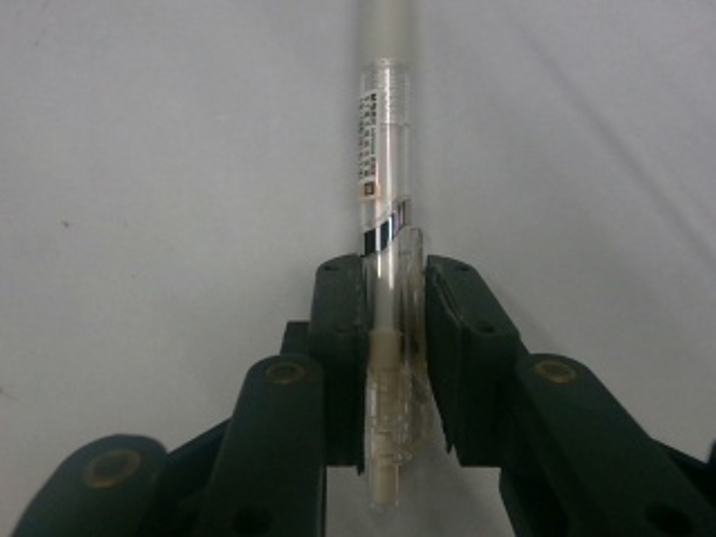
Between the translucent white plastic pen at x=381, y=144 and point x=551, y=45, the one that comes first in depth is the translucent white plastic pen at x=381, y=144.
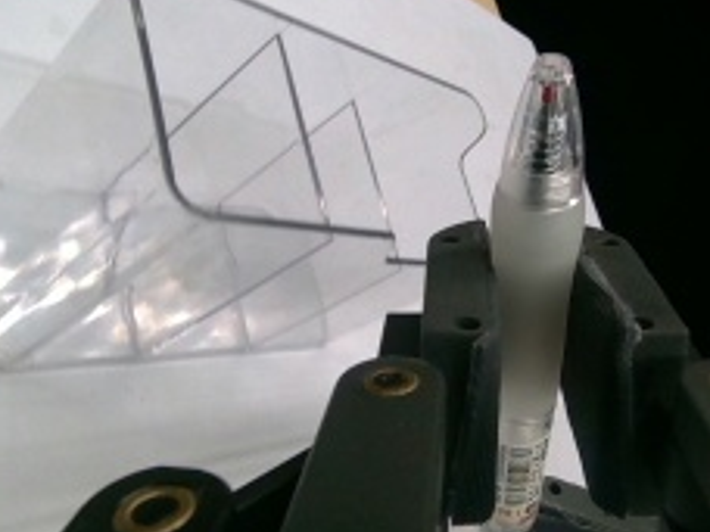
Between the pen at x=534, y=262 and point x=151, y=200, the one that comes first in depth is the pen at x=534, y=262.
